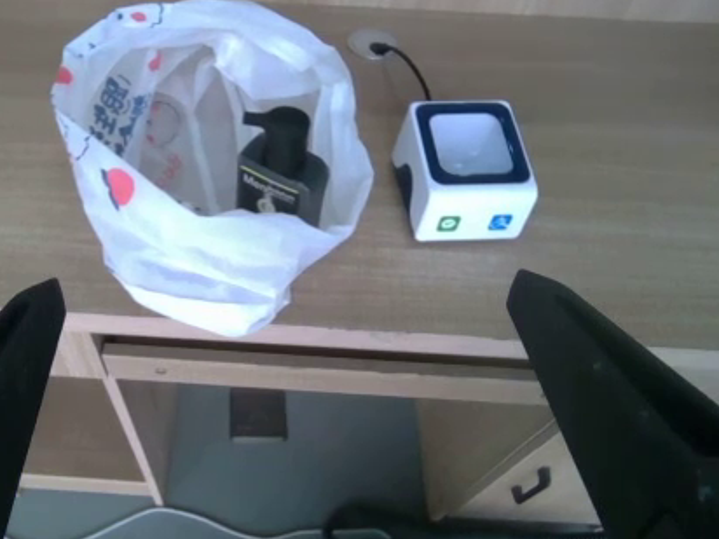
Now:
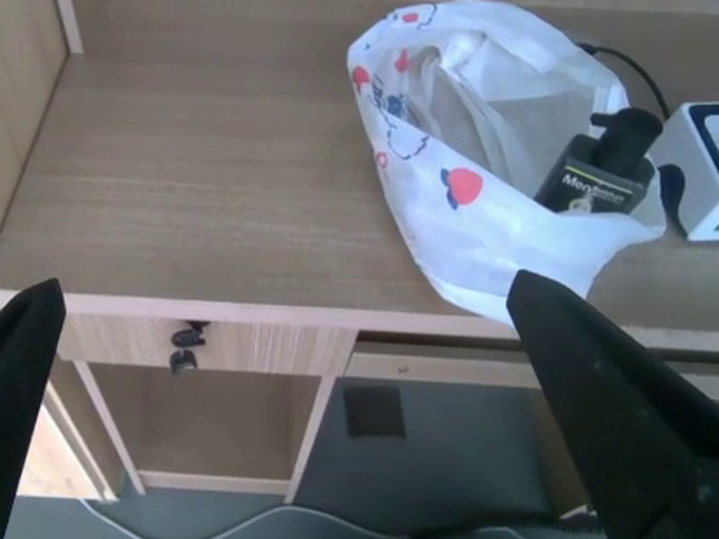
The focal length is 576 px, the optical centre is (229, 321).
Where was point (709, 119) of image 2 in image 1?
[435, 119]
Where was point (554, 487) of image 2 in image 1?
[429, 490]
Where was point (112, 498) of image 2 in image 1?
out of view
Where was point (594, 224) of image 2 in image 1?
[248, 224]
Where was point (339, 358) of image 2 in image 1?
[91, 360]
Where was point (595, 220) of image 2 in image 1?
[248, 221]
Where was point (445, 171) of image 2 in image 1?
[104, 172]
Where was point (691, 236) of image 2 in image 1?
[418, 236]
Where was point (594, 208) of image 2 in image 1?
[276, 208]
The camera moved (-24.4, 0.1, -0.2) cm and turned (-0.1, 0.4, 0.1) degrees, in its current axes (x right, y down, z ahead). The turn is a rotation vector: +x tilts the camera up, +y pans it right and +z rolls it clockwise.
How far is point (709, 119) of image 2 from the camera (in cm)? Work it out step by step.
Same point in image 1: (435, 119)
Lens distortion: small
Without the rotation = (435, 119) rotated by (0.1, -0.4, -0.1) degrees = (430, 118)
Shift in x = 430 - 709 = -279 px
Pixels from centre = 430 - 229 = 201 px
Depth = (focal length * move right - pixels from centre * move ahead) / shift = (576 * (-24.4) - 201 * (-0.2)) / (-279) = (-14054.4 - (-40.2)) / (-279) = -14014.2 / (-279) = 50.2 cm
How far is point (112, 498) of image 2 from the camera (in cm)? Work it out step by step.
Same point in image 1: out of view, so can't triangulate
Depth by eye: about 103.5 cm
